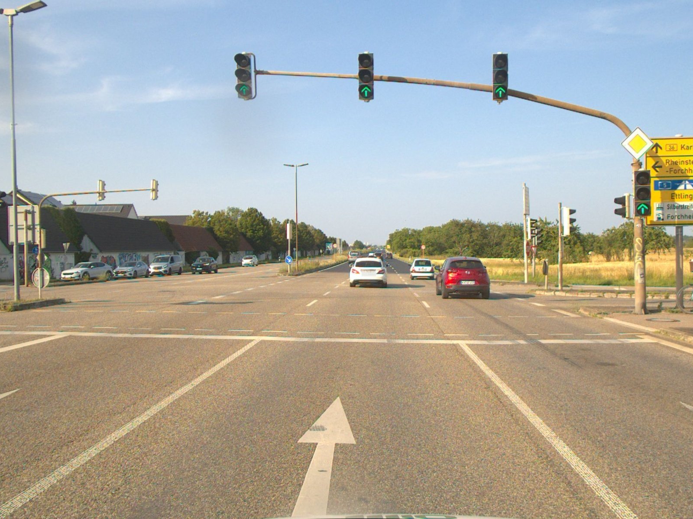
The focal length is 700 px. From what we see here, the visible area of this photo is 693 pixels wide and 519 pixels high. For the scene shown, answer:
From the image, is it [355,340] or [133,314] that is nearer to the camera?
[355,340]

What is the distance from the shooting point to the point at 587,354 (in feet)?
38.1

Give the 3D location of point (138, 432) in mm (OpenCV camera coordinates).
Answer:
(-1846, 1471, 6280)

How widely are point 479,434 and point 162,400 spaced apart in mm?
3441

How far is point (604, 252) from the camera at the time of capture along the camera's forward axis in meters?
74.3

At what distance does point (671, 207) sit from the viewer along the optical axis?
18.4 meters

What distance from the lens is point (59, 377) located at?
9.00m

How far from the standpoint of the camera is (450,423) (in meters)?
6.73

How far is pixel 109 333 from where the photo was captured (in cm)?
1409

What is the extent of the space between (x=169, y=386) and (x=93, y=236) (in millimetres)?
72589

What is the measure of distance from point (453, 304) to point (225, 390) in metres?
16.7

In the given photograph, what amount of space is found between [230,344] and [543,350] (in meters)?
5.56

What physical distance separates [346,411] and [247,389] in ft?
5.49

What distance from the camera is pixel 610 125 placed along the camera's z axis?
704 inches

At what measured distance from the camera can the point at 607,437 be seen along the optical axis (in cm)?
628

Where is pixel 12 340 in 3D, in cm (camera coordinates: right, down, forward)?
(-597, 139, 1266)

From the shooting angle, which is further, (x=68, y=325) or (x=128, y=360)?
(x=68, y=325)

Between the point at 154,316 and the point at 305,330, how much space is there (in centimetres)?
485

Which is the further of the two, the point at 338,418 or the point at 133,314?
the point at 133,314

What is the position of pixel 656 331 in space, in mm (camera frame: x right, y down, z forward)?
(6885, 1529, 15362)

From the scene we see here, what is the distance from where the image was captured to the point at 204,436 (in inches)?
245

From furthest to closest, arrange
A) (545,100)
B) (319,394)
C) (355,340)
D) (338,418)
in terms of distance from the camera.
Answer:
(545,100)
(355,340)
(319,394)
(338,418)

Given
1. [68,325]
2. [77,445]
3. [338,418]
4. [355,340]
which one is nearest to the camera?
[77,445]
